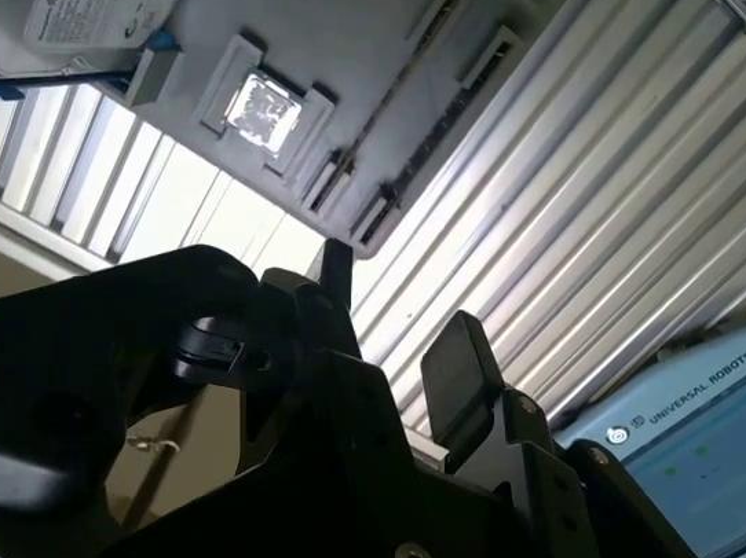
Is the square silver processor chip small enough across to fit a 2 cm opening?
No.

